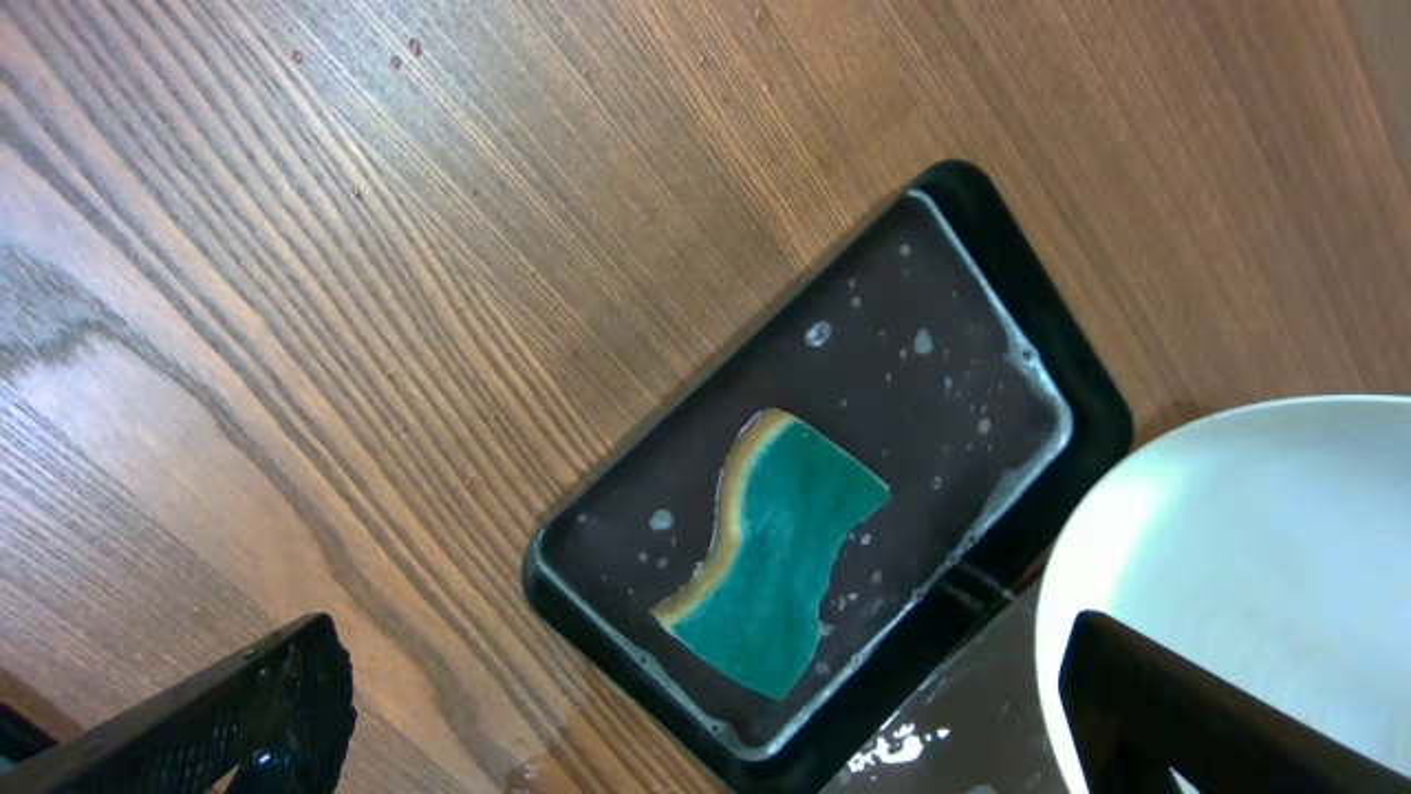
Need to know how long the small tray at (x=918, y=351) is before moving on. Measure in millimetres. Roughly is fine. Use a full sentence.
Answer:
The longest measurement of the small tray at (x=918, y=351) is around 276 mm.
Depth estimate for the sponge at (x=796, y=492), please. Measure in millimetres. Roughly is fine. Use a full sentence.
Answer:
The image puts the sponge at (x=796, y=492) at a depth of 342 mm.
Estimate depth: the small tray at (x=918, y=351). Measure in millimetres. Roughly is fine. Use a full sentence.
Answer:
Relative to the camera, the small tray at (x=918, y=351) sits at a depth of 355 mm.
